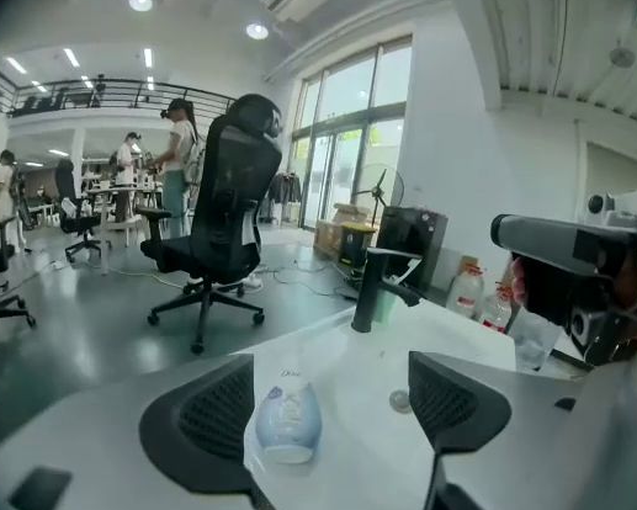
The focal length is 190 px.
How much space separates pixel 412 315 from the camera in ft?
1.532

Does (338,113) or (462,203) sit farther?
(338,113)

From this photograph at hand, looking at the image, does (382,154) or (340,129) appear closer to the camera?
(382,154)

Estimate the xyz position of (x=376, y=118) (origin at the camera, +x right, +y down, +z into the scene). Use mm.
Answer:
(1026, -2576, 2997)

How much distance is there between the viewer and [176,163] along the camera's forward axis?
4.354ft

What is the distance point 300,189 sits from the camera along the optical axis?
15.860 ft

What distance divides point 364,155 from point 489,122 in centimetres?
222.5

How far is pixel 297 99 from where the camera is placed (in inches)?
189.05

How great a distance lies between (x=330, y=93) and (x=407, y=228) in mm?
4453

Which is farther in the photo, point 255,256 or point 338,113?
point 338,113

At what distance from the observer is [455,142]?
1892mm

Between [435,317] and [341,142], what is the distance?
429.8cm

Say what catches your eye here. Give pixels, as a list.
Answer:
- white sink (350,471)
- drain (399,402)
- fallen bottle (286,418)

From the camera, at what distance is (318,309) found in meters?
1.358

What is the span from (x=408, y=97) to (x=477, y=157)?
148.3 centimetres

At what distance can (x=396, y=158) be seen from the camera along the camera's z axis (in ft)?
9.327

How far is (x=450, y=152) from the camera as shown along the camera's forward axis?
196.4cm

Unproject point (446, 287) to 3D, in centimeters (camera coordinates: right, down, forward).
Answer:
(163.5, 40.9, 205.3)
